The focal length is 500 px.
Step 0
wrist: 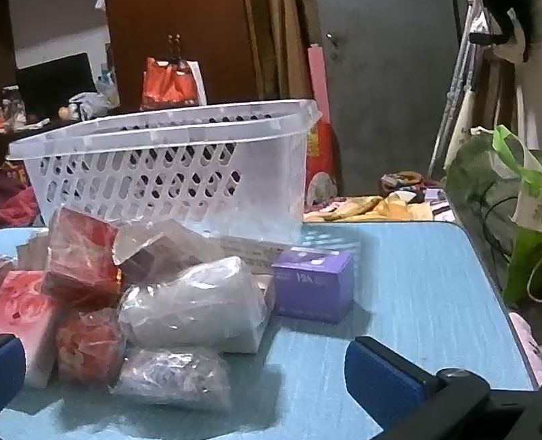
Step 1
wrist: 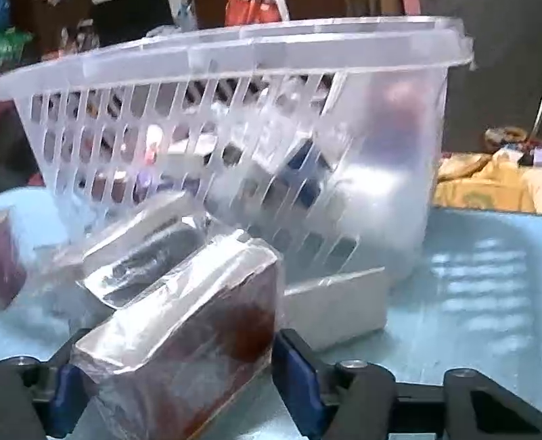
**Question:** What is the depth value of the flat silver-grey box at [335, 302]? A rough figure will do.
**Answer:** 19 cm

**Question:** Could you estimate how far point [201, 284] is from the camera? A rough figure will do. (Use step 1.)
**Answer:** 12 cm

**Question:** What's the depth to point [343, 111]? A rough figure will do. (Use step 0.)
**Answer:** 275 cm

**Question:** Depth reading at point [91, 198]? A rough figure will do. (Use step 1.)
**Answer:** 30 cm

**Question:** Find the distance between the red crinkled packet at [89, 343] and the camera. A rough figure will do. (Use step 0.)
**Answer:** 27 cm

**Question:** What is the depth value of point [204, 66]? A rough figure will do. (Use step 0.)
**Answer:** 250 cm

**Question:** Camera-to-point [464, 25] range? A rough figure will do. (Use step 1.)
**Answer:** 228 cm

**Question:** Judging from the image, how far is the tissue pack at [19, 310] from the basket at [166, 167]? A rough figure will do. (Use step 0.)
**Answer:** 18 cm

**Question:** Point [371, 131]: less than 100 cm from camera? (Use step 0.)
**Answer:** no

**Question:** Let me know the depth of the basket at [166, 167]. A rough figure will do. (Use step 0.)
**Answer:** 41 cm

